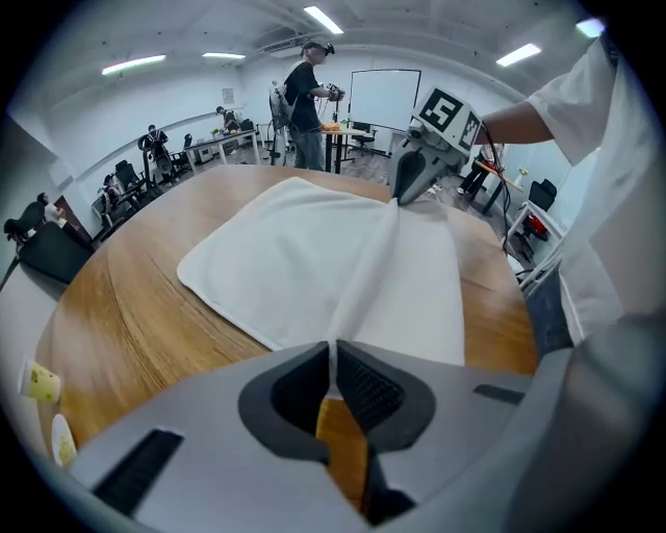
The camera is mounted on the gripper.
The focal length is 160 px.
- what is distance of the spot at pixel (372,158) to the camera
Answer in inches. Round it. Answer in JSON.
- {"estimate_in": 127}
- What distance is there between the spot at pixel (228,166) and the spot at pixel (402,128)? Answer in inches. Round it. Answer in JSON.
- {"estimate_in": 99}
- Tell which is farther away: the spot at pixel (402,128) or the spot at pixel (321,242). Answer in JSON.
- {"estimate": "spot at pixel (402,128)"}
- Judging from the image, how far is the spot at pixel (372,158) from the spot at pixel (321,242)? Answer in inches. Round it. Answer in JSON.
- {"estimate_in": 159}
